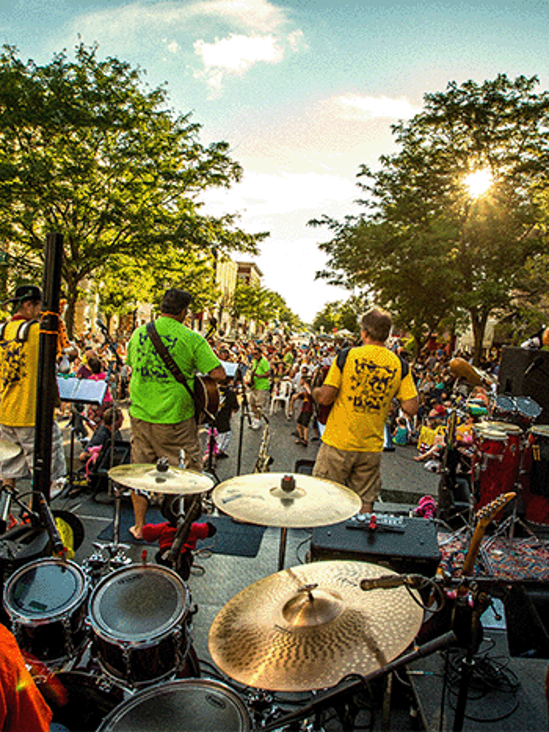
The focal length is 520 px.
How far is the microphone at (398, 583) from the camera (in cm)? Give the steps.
Edge pixels: (359, 583), (427, 580)
Actual size across the view ≈ 21.2 cm
Size in pixels = √((427 - 359)² + (583 - 580)²) = 68 px
Depth = focal length × actual size / size in pixels = 520 × 21.2 / 68 = 162.1 cm
